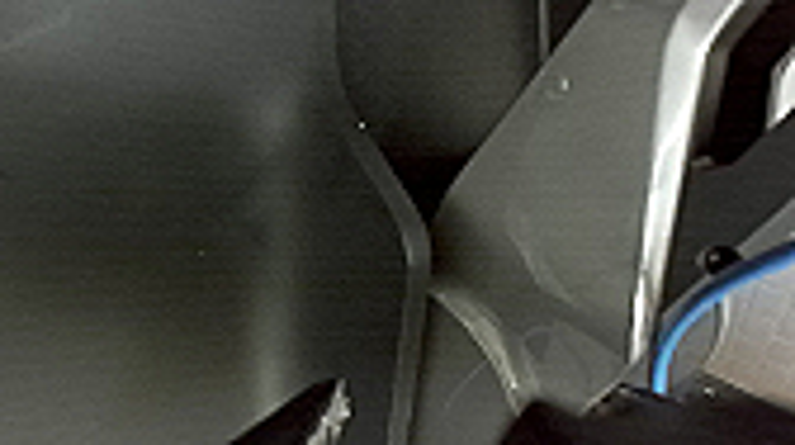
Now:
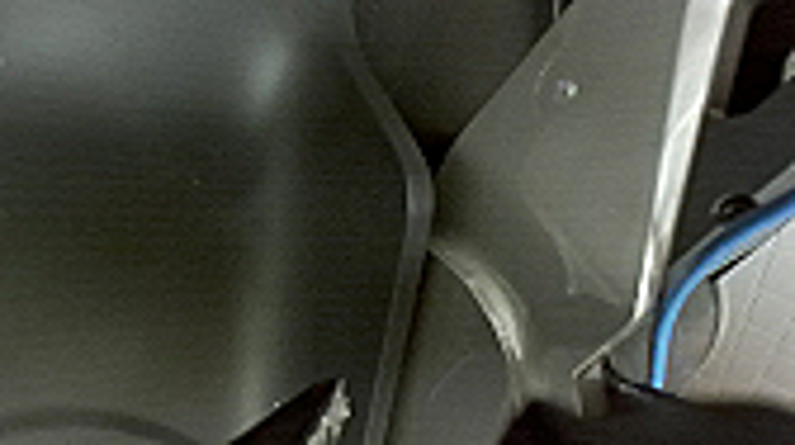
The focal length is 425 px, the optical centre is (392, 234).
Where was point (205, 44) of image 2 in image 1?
[200, 120]
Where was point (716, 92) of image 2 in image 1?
[697, 139]
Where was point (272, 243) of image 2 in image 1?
[279, 297]
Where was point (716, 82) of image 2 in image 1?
[700, 130]
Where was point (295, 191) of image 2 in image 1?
[298, 246]
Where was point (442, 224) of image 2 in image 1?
[440, 269]
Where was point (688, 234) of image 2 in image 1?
[677, 280]
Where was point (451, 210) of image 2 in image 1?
[449, 254]
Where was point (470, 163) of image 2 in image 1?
[465, 208]
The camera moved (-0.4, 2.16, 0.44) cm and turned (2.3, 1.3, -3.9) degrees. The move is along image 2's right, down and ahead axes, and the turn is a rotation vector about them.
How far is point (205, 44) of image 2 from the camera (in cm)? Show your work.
Same point in image 1: (200, 120)
Lens distortion: small
With the camera's turn undone = (200, 120) rotated by (-2.3, -1.3, 3.9) degrees = (198, 124)
Disparity in y = 124 − 44 = 80 px
Pixels from centre = 124 − 234 = -110 px
Depth = (focal length × move down − pixels from centre × move ahead) ÷ disparity = (425 × 2.16 − (-110) × 0.44) ÷ 80 = (918 − (-48.4)) ÷ 80 = 966.4 ÷ 80 = 12.1 cm
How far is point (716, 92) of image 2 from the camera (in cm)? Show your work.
Same point in image 1: (697, 139)
Lens distortion: small
With the camera's turn undone = (697, 139) rotated by (-2.3, -1.3, 3.9) degrees = (686, 178)
Disparity in y = 178 − 92 = 86 px
Pixels from centre = 178 − 234 = -56 px
Depth = (focal length × move down − pixels from centre × move ahead) ÷ disparity = (425 × 2.16 − (-56) × 0.44) ÷ 86 = (918 − (-24.64)) ÷ 86 = 942.64 ÷ 86 = 11.0 cm
